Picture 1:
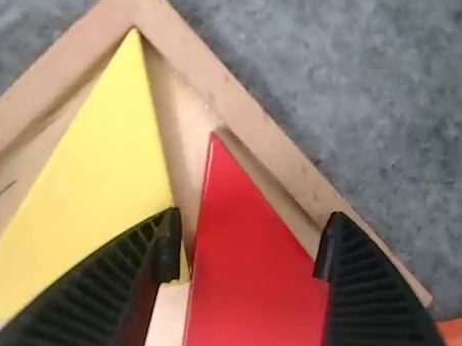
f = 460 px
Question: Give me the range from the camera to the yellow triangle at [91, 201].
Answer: 0.124 metres

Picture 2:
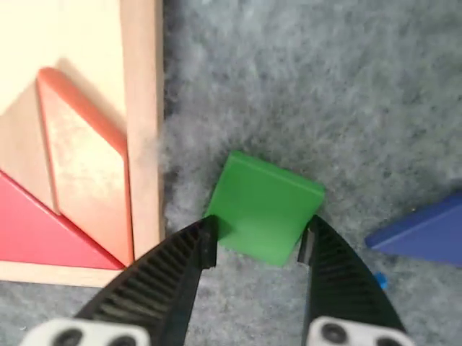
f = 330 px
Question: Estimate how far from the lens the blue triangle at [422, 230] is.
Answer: 0.116 metres

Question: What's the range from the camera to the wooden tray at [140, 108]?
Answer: 0.102 metres

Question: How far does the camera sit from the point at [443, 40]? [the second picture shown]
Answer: 0.098 metres

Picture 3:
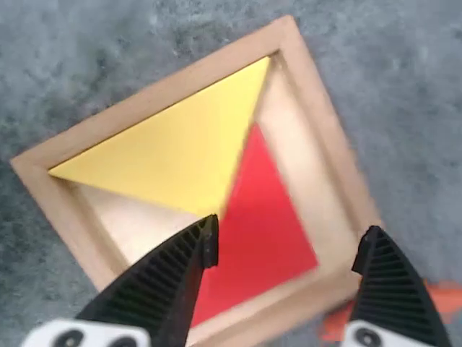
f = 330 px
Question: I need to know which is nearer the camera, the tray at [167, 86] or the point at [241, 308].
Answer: The tray at [167, 86]

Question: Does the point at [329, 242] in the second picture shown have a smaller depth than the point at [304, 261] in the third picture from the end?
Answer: Yes

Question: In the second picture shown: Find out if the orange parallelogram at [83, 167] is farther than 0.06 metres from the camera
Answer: Yes

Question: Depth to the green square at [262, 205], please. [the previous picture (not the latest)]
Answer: 0.117 metres

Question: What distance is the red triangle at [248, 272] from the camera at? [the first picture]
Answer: 0.137 metres

